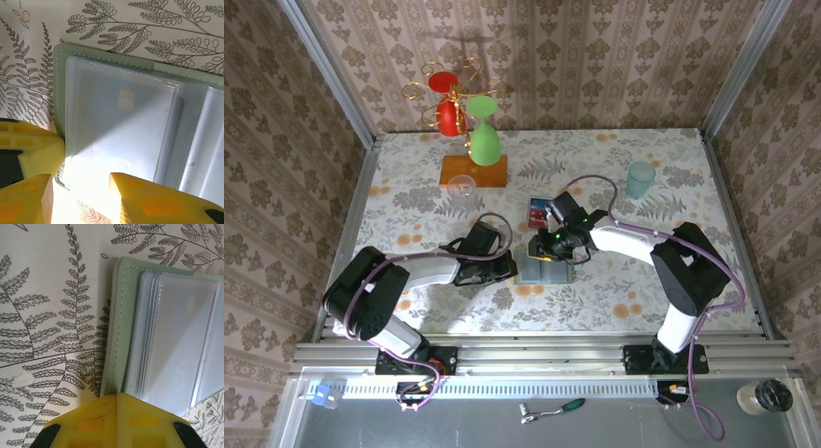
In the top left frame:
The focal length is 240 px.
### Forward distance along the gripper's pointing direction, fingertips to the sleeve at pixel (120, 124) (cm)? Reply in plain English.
The approach depth from the fingertips to the sleeve at pixel (120, 124) is about 3.6 centimetres.

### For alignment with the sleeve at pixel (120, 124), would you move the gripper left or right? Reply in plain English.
To grasp the sleeve at pixel (120, 124), the jaws have to slide right.

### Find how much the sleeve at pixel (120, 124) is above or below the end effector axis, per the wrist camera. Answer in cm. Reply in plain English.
In the gripper frame, the vertical correction needed to align with the sleeve at pixel (120, 124) is 0.5 centimetres up.

